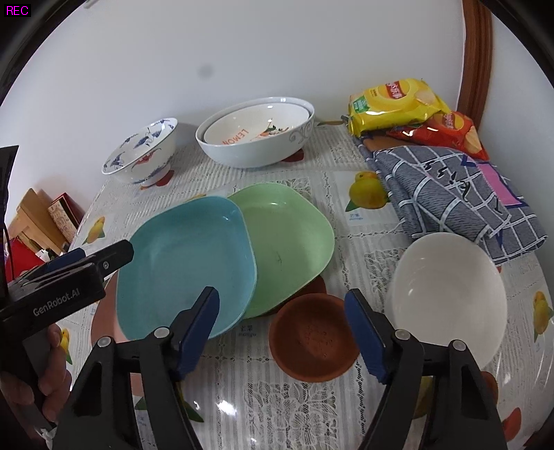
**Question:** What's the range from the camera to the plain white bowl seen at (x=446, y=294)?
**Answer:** The range from the camera to the plain white bowl seen at (x=446, y=294) is 16.9 centimetres.

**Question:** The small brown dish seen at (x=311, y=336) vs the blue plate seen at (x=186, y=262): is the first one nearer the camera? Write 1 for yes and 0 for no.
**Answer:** 1

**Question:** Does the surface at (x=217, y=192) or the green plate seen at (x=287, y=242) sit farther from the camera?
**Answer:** Seen from the camera, of the surface at (x=217, y=192) and the green plate seen at (x=287, y=242) the further one is the surface at (x=217, y=192).

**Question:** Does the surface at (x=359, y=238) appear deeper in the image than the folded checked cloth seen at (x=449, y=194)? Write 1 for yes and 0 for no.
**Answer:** 1

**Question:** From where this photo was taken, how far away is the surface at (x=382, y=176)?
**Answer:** The distance from the camera to the surface at (x=382, y=176) is 26.2 centimetres.

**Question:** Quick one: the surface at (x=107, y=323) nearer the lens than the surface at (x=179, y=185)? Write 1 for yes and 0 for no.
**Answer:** 1

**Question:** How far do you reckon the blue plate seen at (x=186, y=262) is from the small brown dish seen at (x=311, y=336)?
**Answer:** The real-world distance between the blue plate seen at (x=186, y=262) and the small brown dish seen at (x=311, y=336) is approximately 13.7 centimetres.

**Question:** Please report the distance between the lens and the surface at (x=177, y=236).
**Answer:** Measured from the camera, the surface at (x=177, y=236) is 21.3 centimetres away.

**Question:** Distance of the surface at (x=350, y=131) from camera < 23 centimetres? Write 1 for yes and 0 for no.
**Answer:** 0

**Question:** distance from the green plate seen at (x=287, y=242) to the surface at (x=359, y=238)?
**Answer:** The direct distance between the green plate seen at (x=287, y=242) and the surface at (x=359, y=238) works out to 8.0 centimetres.

